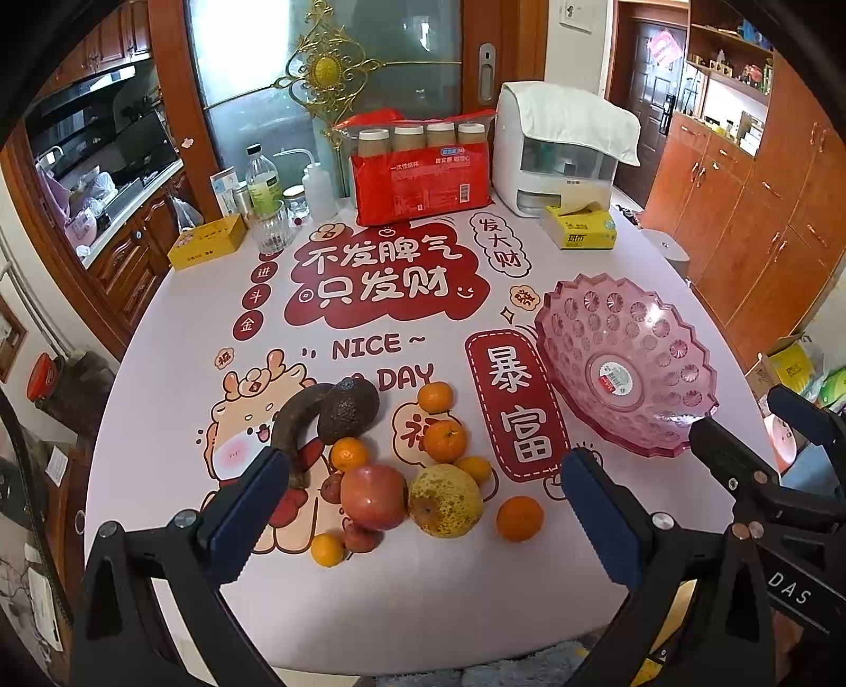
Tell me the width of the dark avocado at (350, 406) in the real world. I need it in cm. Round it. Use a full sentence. The physical width of the dark avocado at (350, 406) comes out to 6 cm.
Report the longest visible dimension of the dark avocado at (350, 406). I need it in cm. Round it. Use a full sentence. Measured end to end, the dark avocado at (350, 406) is approximately 8 cm.
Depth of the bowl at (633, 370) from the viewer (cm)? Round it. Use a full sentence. The camera depth at the bowl at (633, 370) is 39 cm.
